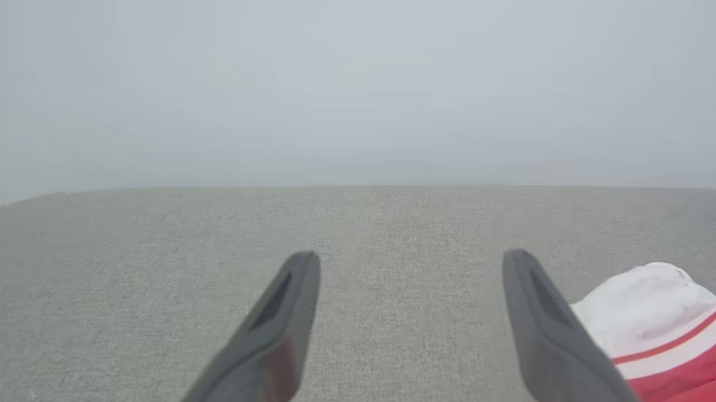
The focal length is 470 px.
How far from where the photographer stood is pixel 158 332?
1.007ft

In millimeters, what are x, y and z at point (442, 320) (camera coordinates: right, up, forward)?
(56, -80, 300)

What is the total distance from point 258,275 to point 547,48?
17.68 inches

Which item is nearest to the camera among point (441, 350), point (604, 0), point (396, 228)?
point (441, 350)

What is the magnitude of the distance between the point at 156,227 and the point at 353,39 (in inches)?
12.16

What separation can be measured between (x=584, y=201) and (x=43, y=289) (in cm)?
46.4

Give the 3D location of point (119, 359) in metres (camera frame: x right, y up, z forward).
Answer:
(-0.142, -0.095, 0.290)

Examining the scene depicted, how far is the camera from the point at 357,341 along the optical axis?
289mm

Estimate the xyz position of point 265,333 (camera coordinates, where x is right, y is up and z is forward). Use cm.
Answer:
(-1.5, -2.2, 8.0)

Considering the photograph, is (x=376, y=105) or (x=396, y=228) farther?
(x=376, y=105)

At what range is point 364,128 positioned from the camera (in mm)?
622

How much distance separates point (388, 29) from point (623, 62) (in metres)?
0.306

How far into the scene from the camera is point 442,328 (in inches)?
11.58

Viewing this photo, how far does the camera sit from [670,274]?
264mm

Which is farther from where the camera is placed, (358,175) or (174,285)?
(358,175)

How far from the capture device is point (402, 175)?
652 millimetres

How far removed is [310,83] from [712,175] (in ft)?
2.000

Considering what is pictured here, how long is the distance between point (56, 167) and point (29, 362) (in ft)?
1.443

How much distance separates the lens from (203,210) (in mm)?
455

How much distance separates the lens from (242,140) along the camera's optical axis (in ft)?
2.079

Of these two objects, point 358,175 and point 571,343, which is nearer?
point 571,343

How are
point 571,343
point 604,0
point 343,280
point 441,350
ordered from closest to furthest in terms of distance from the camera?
point 571,343 → point 441,350 → point 343,280 → point 604,0

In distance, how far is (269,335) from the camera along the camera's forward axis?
3.12 inches
